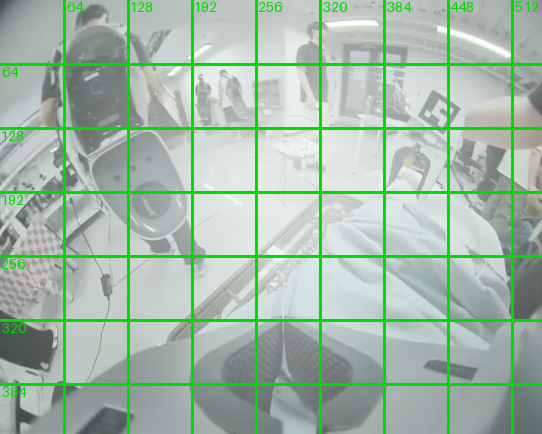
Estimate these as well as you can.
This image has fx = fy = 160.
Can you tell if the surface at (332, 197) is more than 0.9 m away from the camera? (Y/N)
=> N
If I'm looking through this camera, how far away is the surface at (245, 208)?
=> 1.62 m
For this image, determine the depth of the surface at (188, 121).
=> 4.41 m
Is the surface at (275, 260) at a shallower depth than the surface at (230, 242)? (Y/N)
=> Y
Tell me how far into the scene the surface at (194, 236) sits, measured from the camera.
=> 1.38 m
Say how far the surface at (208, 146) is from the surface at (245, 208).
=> 2.57 m
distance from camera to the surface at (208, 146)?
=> 3.37 m
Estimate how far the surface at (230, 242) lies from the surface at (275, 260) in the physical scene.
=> 1.00 m
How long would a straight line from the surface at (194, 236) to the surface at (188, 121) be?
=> 4.74 m
